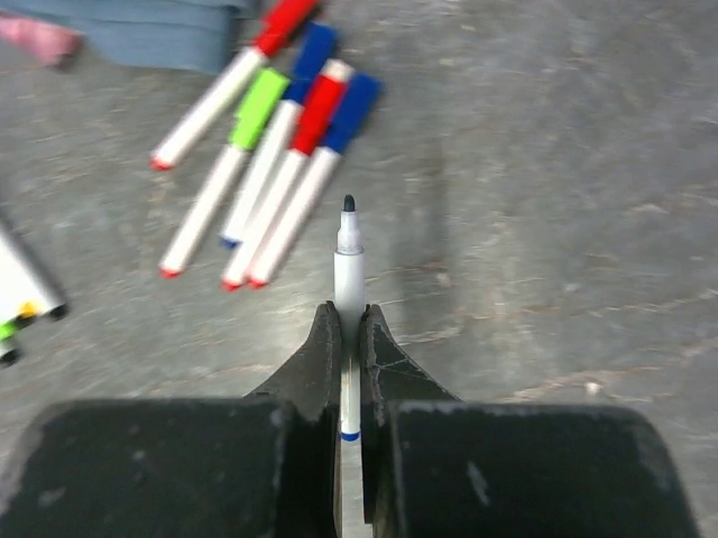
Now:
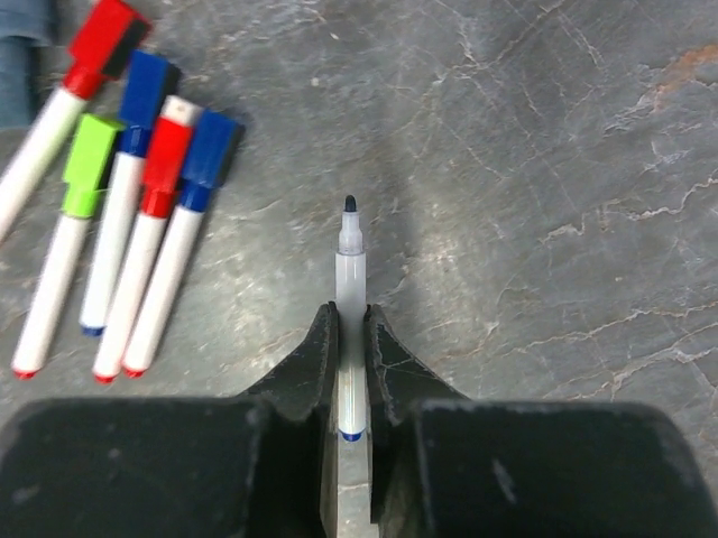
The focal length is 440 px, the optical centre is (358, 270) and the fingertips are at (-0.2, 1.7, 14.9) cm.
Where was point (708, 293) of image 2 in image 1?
out of view
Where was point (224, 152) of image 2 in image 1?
[367, 108]
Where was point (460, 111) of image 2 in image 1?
[564, 95]
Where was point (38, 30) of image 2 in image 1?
[247, 3]
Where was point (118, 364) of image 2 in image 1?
[245, 276]
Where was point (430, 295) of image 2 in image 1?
[518, 251]
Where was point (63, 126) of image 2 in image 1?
[244, 78]
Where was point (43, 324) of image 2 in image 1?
[193, 233]
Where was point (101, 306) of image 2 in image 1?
[241, 226]
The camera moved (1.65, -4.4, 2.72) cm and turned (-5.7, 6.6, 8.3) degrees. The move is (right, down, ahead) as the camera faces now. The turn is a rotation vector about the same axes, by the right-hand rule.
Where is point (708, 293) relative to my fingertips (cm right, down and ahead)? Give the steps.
Match in image 1: out of view, so can't triangulate
Estimated depth ≈ 16.0 cm
Right of the camera ≈ 12.9 cm
Down from the camera ≈ 0.8 cm
From the fingertips = (right, down, depth) - fingertips = (12.9, 0.8, 16.0) - (-0.2, 1.7, 14.9) = (13.1, -0.9, 1.1) cm
If I closed now, would that point be between the fingertips? no
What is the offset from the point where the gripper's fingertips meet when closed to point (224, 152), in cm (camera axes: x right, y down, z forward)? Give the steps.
Match in image 1: (367, 108)
Lens distortion: small
Corrected for the turn = (367, 108) rotated by (5.7, -6.6, -8.3) degrees = (288, 59)
Disparity in y = 59 - 152 = -93 px
Pixels from centre = 59 - 270 = -211 px
Depth = (focal length × move down - pixels from centre × move ahead) / disparity = (440 × (-4.4) - (-211) × 2.72) / (-93) = (-1936 - (-573.92)) / (-93) = -1362.08 / (-93) = 14.6 cm
Right of the camera = (x - centre x) × depth / focal length = (224 - 358) × 14.6 / 440 = -4.4 cm
Down from the camera = (y - centre y) × depth / focal length = (152 - 270) × 14.6 / 440 = -3.9 cm
From the fingertips = (right, down, depth) - fingertips = (-4.4, -3.9, 14.6) - (-0.2, 1.7, 14.9) = (-4.2, -5.6, -0.3) cm
If I closed now, would that point be between the fingertips? no
